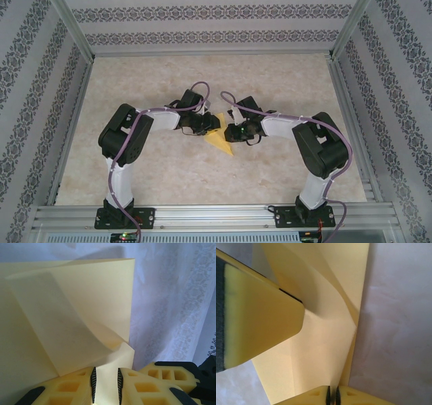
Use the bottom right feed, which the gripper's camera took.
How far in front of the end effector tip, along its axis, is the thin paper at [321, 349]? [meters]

0.015 m

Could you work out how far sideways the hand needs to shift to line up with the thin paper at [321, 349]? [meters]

left: 0.008 m

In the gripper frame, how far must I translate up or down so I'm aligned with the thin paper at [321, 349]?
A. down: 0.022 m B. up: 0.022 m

B. up: 0.022 m

